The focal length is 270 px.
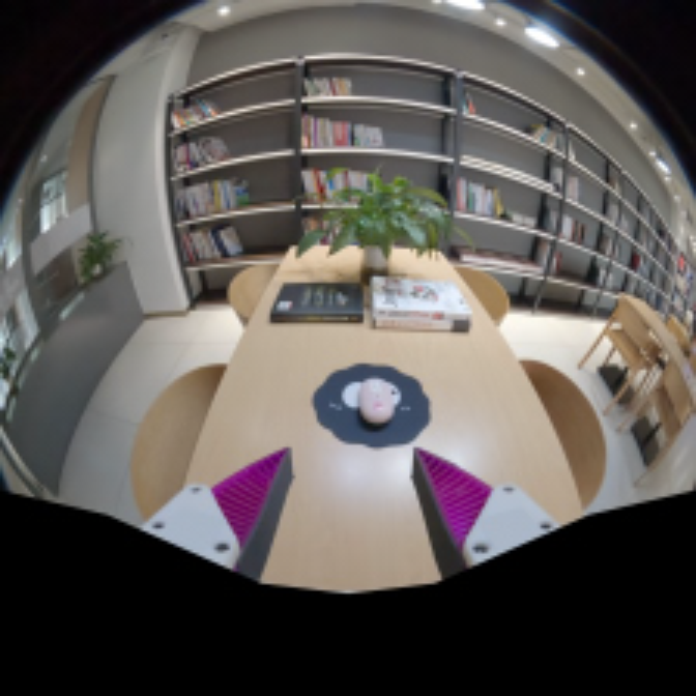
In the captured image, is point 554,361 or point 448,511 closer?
point 448,511

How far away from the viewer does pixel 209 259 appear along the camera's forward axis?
209.4 centimetres

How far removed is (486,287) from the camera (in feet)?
3.374

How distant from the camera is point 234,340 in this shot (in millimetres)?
1923

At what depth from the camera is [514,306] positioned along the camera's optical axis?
2.306m

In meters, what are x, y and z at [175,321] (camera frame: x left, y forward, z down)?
(1.606, 2.148, -0.238)

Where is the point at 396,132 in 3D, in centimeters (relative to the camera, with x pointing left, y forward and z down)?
(-36.9, 158.6, -167.2)

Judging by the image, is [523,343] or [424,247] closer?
[424,247]

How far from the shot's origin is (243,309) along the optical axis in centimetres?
95.2

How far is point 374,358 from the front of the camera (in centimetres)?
60.3

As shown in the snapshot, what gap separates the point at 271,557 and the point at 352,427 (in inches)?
10.36

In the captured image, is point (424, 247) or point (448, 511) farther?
point (424, 247)

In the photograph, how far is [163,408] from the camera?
0.512m

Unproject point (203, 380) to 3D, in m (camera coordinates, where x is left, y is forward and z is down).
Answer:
(0.365, 0.613, 0.084)

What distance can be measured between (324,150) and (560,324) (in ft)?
8.976

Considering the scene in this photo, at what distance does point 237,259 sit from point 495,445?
2202 mm

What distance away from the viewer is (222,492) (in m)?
0.096

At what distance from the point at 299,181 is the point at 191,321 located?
1.502 meters

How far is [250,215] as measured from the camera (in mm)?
2054

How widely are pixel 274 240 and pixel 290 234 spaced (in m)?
0.155

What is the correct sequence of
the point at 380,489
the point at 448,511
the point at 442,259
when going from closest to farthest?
the point at 448,511 < the point at 380,489 < the point at 442,259

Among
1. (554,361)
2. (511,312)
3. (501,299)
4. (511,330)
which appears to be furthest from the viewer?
(511,312)

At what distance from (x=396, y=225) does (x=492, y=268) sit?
1.783 m
